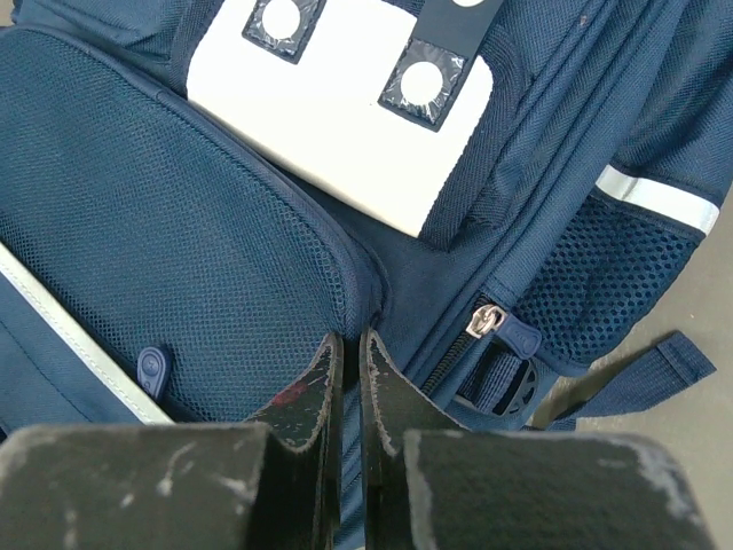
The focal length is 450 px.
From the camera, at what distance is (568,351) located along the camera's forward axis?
0.18m

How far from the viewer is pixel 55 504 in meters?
0.03

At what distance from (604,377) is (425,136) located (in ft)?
0.55

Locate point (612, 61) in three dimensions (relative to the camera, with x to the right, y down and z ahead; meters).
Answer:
(0.082, -0.073, 0.148)

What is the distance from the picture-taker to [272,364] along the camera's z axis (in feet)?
0.52

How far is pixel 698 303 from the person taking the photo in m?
0.23

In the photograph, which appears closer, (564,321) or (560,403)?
(564,321)

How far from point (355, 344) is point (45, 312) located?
14.0 centimetres

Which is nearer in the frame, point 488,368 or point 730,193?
point 488,368

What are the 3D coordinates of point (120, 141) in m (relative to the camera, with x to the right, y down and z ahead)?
(-0.100, -0.056, 0.181)

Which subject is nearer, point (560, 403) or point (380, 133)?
point (380, 133)

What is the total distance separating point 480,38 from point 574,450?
5.63 inches

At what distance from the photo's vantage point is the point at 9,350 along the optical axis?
19.3 cm

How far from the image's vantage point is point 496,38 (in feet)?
0.47

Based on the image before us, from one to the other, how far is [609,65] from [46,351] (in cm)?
24.1

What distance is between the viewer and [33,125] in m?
0.20

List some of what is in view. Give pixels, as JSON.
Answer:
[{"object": "mesh pocket", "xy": [172, 229]}]

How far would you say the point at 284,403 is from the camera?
0.09 m
